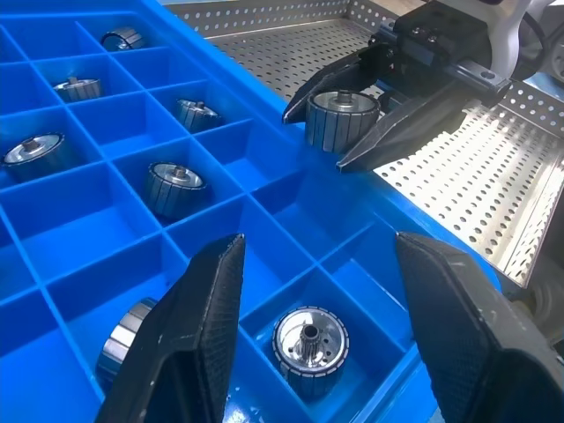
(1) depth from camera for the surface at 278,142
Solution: I'd say 245 millimeters.
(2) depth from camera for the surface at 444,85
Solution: I'd say 179 millimeters.
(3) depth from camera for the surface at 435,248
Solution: I'd say 81 millimeters.
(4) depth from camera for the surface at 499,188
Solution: I'd say 410 millimeters.
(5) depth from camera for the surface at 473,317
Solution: I'd say 64 millimeters.
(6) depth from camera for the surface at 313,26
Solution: I'd say 630 millimeters.
